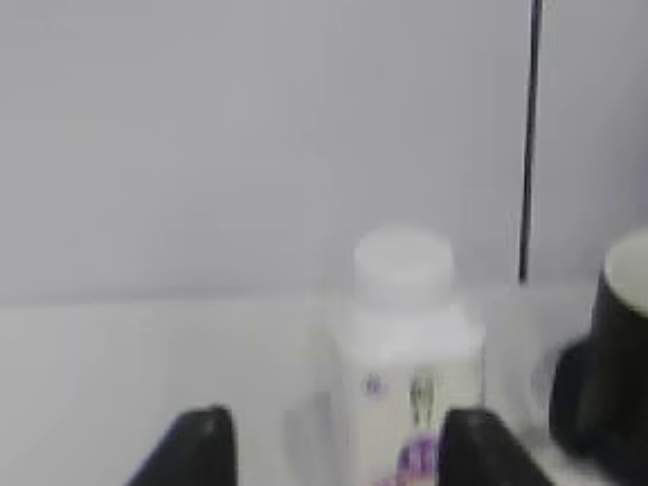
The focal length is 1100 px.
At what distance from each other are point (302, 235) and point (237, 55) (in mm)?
111

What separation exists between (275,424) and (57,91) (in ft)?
0.682

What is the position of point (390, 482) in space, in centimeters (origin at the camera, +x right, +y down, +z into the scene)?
(2.6, 9.4, 44.0)

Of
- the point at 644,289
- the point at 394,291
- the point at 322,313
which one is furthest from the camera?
the point at 322,313

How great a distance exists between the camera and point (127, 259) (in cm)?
62.5

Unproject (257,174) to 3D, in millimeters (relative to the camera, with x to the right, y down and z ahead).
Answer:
(-36, -38, 603)

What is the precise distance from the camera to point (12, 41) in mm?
563

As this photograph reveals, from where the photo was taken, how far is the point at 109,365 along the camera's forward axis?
0.576 m

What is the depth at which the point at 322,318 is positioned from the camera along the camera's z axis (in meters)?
0.613

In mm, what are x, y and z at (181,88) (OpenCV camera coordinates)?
(-75, -81, 578)

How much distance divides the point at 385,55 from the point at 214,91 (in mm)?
92

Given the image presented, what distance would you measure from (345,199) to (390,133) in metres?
0.045

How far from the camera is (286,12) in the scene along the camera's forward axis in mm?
561

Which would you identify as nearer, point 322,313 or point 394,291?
point 394,291

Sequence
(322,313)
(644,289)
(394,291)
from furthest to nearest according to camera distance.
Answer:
(322,313) > (644,289) > (394,291)

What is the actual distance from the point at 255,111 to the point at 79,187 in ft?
0.349

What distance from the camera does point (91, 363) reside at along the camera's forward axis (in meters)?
0.578

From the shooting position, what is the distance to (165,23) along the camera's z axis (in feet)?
1.841

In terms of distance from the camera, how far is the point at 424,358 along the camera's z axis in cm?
41.9

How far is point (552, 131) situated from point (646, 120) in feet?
0.165

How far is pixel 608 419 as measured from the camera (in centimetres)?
47.1
